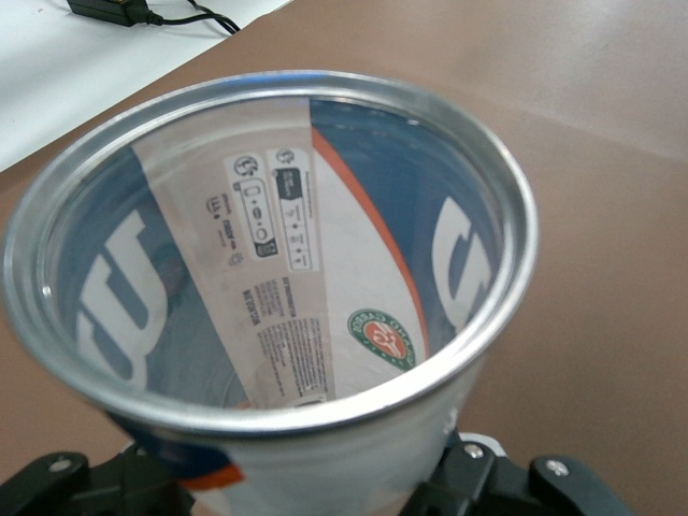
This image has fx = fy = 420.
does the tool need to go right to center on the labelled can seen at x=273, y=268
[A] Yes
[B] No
B
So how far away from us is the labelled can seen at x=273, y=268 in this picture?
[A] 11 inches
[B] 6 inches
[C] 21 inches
B
